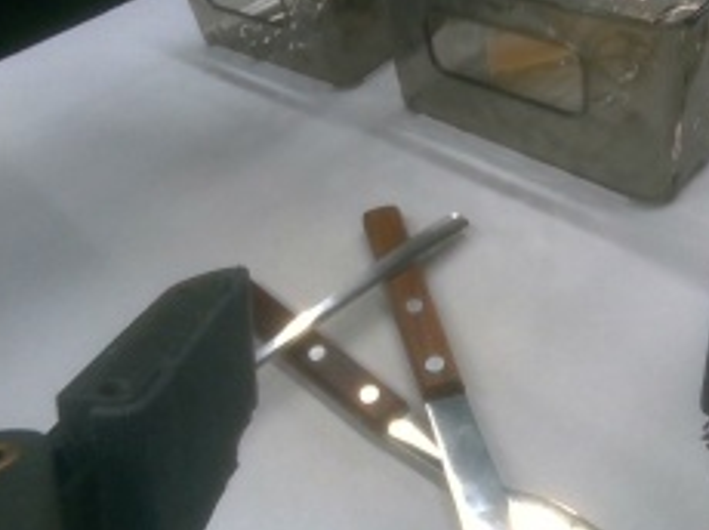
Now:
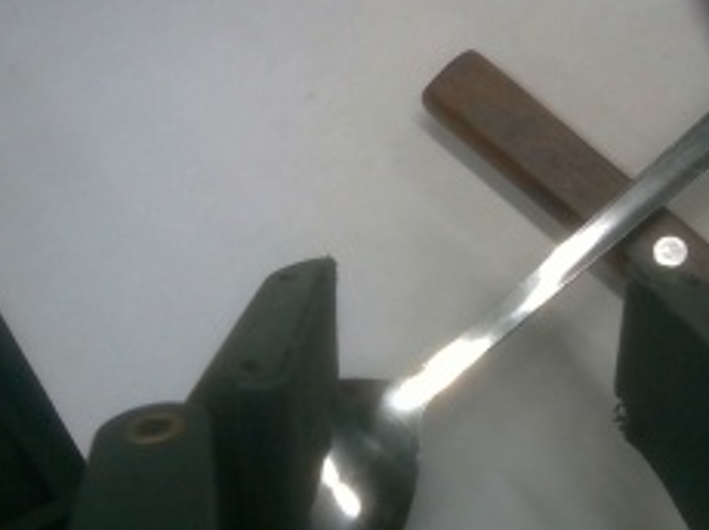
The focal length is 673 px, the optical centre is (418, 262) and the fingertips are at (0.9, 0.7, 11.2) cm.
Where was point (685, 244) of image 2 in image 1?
[325, 350]
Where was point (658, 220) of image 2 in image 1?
[314, 340]
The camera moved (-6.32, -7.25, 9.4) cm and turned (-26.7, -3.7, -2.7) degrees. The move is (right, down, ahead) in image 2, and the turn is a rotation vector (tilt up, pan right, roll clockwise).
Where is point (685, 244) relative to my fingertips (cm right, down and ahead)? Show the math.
Same point in image 1: (325, 350)
Lens distortion: small
With the camera's turn undone = (325, 350) rotated by (26.7, 3.7, 2.7) degrees = (370, 24)
Disparity in x = 370 − 685 = -315 px
Pixels from centre = 370 − 418 = -48 px
Depth = (focal length × move right − pixels from centre × move ahead) ÷ disparity = (673 × (-6.32) − (-48) × 9.4) ÷ (-315) = (-4253.36 − (-451.2)) ÷ (-315) = -3802.16 ÷ (-315) = 12.1 cm
Right of the camera = (x − centre x) × depth ÷ focal length = (685 − 418) × 12.1 ÷ 673 = 4.8 cm
Down from the camera = (y − centre y) × depth ÷ focal length = (244 − 262) × 12.1 ÷ 673 = -0.3 cm
From the fingertips = (right, down, depth) − fingertips = (4.8, -0.3, 12.1) − (0.9, 0.7, 11.2) = (3.9, -1.0, 0.9) cm
Would closing now pinch that exact spot? maybe
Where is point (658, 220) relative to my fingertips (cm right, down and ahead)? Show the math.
Same point in image 1: (314, 340)
Lens distortion: small
With the camera's turn undone = (314, 340) rotated by (26.7, 3.7, 2.7) degrees = (358, 12)
Disparity in x = 358 − 658 = -300 px
Pixels from centre = 358 − 418 = -60 px
Depth = (focal length × move right − pixels from centre × move ahead) ÷ disparity = (673 × (-6.32) − (-60) × 9.4) ÷ (-300) = (-4253.36 − (-564)) ÷ (-300) = -3689.36 ÷ (-300) = 12.3 cm
Right of the camera = (x − centre x) × depth ÷ focal length = (658 − 418) × 12.3 ÷ 673 = 4.4 cm
Down from the camera = (y − centre y) × depth ÷ focal length = (220 − 262) × 12.3 ÷ 673 = -0.8 cm
From the fingertips = (right, down, depth) − fingertips = (4.4, -0.8, 12.3) − (0.9, 0.7, 11.2) = (3.5, -1.5, 1.1) cm
Would closing now pinch that exact spot? maybe
